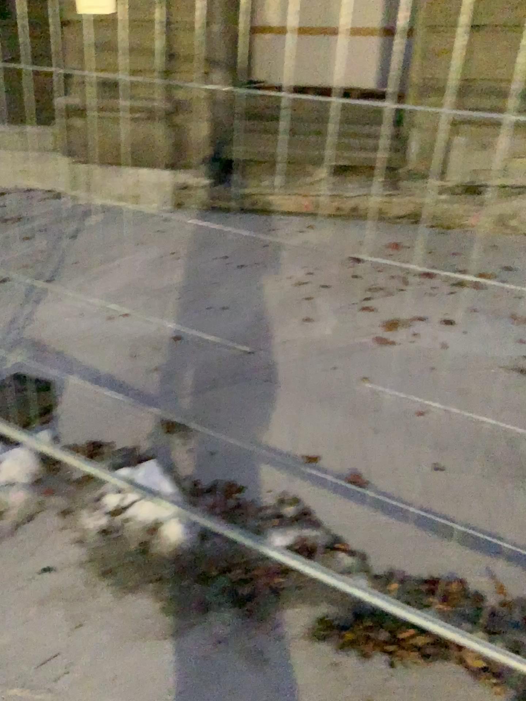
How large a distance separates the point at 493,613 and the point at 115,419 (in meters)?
1.71

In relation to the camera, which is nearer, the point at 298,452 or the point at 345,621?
the point at 345,621

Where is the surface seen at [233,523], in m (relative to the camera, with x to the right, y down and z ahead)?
(-0.10, 0.63, 2.01)

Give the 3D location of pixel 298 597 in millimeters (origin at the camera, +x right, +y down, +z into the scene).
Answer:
(113, 779, 1773)

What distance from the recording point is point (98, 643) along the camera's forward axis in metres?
1.59

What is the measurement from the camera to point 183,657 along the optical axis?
1.58 meters

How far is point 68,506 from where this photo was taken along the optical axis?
6.81 ft

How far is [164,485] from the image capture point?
218 cm

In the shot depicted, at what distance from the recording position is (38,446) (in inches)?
83.6

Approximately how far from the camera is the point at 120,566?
1836 millimetres

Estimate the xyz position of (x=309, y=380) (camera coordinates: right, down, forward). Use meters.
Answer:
(0.25, 0.20, 3.09)

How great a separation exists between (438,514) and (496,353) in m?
1.63

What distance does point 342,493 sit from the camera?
225 cm

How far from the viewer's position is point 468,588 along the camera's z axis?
1.85m

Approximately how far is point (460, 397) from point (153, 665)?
6.76 feet

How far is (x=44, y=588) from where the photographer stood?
5.75 ft

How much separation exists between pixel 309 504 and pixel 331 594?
428 mm

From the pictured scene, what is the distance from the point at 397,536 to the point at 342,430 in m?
0.71

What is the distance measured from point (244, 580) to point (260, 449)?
0.73m
